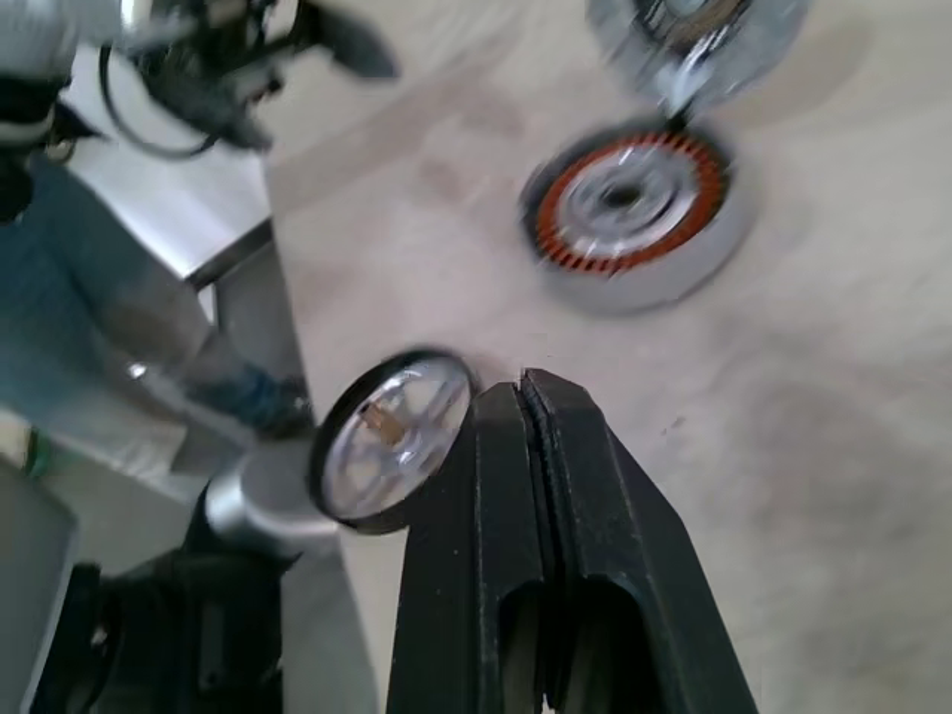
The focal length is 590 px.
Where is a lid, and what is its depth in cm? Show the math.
Position in the image: (682, 52)
Endpoints: (607, 56), (783, 56)
Size in pixels = 783 - 607 = 176 px
Actual size ≈ 7.3 cm
Distance = focal length × actual size / size in pixels = 590 × 7.3 / 176 = 24.5 cm
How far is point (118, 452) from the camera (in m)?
1.060
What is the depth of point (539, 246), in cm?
26.4
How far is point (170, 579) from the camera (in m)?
0.387
